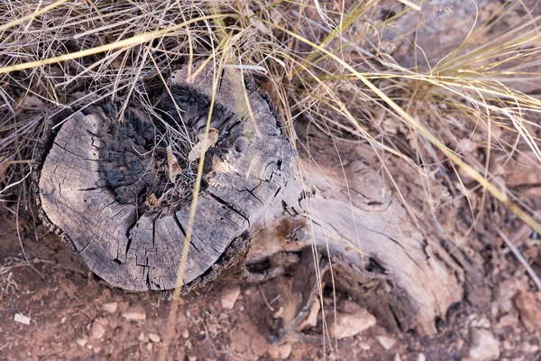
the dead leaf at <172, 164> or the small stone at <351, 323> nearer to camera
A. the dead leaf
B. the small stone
A
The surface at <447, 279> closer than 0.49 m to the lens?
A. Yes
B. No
B
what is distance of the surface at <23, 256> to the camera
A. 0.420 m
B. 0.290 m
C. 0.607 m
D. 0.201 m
C
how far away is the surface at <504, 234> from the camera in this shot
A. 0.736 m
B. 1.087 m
A
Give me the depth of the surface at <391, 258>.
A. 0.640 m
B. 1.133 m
A
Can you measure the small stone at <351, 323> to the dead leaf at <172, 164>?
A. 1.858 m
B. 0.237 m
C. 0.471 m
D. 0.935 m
B
